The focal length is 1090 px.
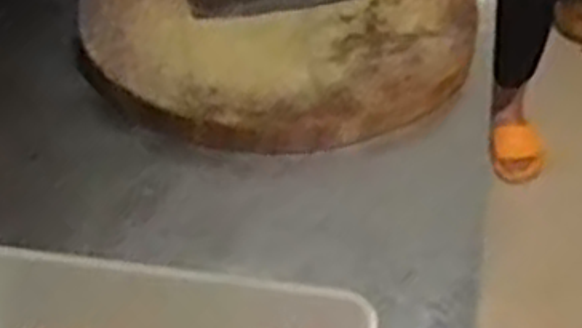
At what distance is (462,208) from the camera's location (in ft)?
3.505

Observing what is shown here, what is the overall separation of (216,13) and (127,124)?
6.51 inches

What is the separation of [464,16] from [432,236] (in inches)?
10.16

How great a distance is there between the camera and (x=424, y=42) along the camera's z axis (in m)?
1.122

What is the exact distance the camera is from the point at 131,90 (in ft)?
3.558

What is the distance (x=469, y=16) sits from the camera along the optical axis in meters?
1.158

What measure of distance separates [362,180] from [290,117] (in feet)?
0.301

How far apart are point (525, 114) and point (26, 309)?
154.8 centimetres

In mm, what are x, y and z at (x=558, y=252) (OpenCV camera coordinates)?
(481, 158, 1952)

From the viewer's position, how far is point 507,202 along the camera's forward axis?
6.762 ft

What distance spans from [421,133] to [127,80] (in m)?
0.297

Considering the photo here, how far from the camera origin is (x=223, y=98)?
42.51 inches

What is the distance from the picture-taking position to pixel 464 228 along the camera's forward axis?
1052 millimetres

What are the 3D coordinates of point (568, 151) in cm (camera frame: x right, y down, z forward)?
(55.2, -2.5, 217.5)

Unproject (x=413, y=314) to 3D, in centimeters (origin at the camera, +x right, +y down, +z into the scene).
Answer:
(10.2, 12.5, 90.2)

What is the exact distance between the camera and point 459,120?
44.14 inches

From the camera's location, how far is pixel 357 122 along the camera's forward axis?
3.485 ft
